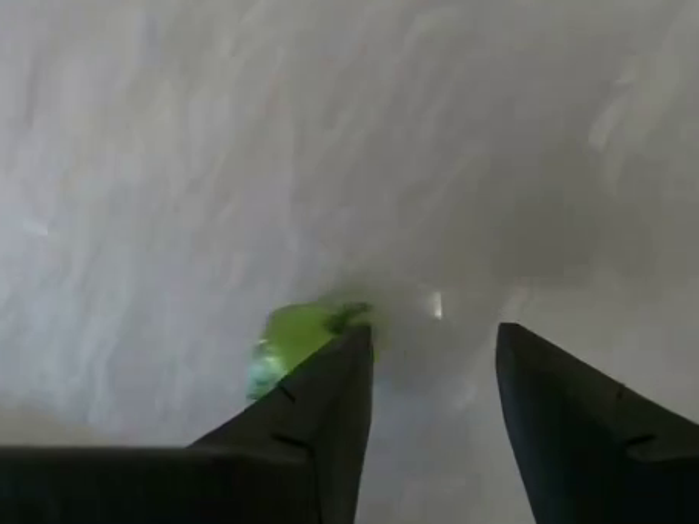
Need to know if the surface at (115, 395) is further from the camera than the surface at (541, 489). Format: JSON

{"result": true}

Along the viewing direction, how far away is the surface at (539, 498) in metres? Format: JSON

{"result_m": 0.080}

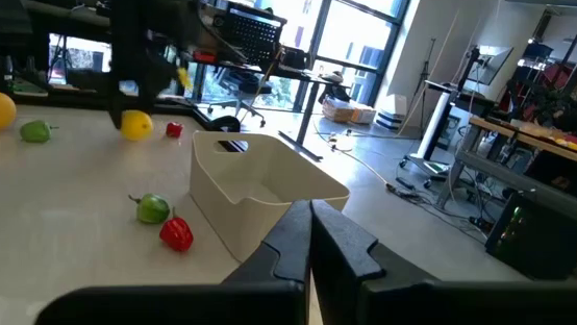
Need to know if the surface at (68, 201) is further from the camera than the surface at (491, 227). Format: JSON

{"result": false}

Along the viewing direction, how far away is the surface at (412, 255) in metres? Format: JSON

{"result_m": 2.137}

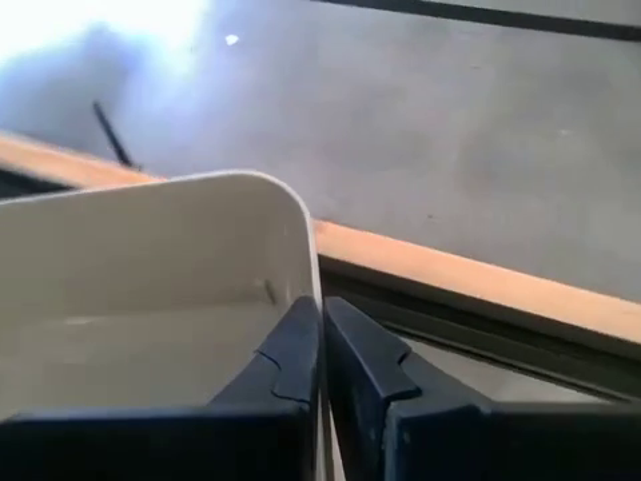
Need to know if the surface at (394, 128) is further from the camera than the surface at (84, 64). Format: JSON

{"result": false}

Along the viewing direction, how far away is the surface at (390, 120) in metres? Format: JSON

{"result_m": 1.233}

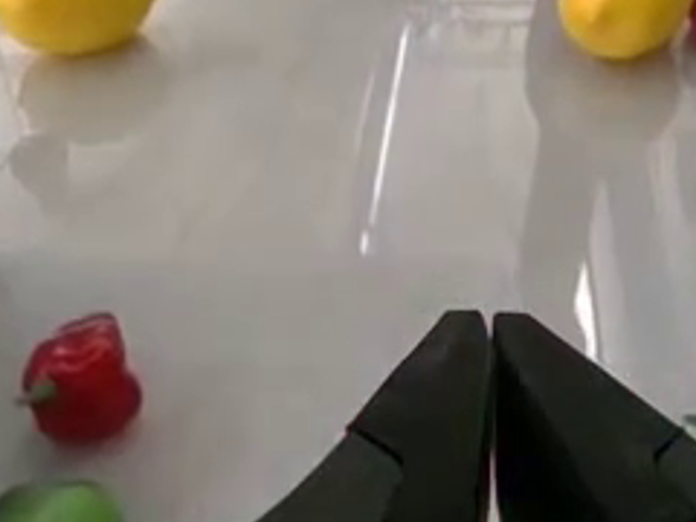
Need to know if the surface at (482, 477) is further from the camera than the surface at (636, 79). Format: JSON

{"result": false}

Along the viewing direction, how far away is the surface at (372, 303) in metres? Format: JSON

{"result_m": 0.279}

